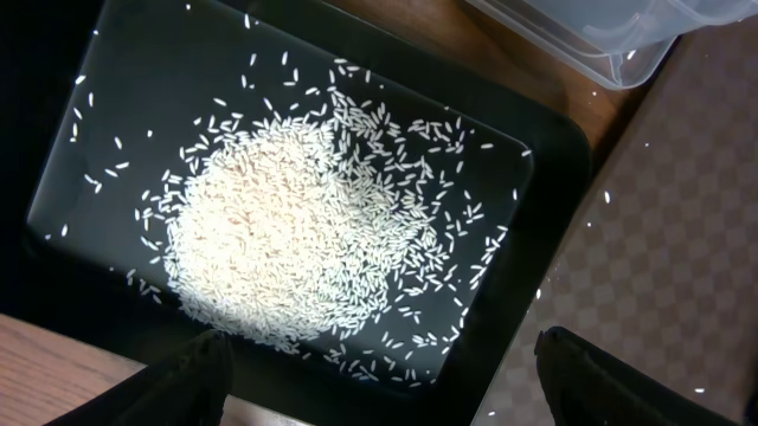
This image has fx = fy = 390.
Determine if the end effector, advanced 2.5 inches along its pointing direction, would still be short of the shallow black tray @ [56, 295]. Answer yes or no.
Yes.
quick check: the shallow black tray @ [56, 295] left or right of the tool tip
Left, I think.
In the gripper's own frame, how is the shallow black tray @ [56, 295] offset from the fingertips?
Move the gripper 6.7 inches to the left, 2.1 inches down and 3.5 inches forward.
